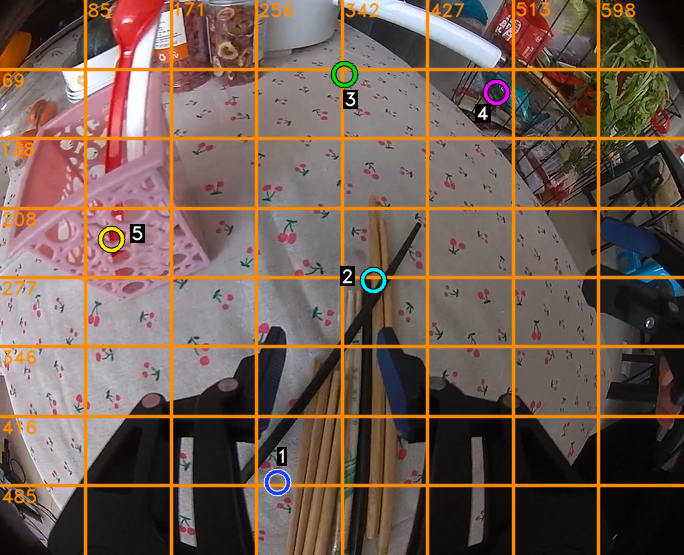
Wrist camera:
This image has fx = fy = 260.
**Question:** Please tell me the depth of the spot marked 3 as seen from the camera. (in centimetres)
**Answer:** 23.9

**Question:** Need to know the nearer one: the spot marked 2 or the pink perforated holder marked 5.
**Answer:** pink perforated holder marked 5

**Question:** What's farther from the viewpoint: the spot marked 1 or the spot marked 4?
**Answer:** spot marked 4

